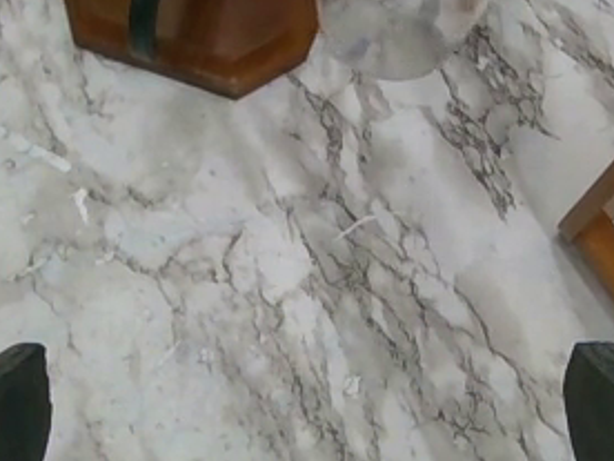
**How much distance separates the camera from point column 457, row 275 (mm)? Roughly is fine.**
The camera depth at point column 457, row 275 is 429 mm.

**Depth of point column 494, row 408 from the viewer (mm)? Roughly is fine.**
Point column 494, row 408 appears at a camera distance of 405 mm.

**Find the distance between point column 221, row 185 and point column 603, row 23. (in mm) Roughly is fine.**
Going straight from point column 221, row 185 to point column 603, row 23 covers 238 mm.

